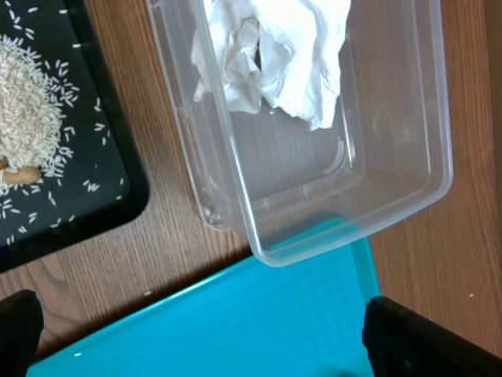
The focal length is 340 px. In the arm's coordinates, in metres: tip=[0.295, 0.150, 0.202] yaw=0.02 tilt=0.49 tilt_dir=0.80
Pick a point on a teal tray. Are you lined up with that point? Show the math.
Teal tray: at (267, 320)
Spot straight below the gripper: (117, 200)
Error right in the picture ≈ 0.149 m
Error up in the picture ≈ -0.133 m
Picture right, in the arm's axes = (cos(yaw), sin(yaw)) = (cos(0.02), sin(0.02)) = (1.000, 0.020)
Picture up, in the arm's axes = (-sin(yaw), cos(yaw)) = (-0.020, 1.000)
Move = error right × picture right + error up × picture up = 0.149 × (1.000, 0.020) + (-0.133) × (-0.020, 1.000) = (0.152, -0.130) m
Target = tip + move = (0.295, 0.150) + (0.152, -0.130) = (0.447, 0.020) m
Distance to move = √(0.152² + (-0.130)²) = 0.200 m
Lined up (within 0.02 m)? 0.200 ≥ 0.02, so no
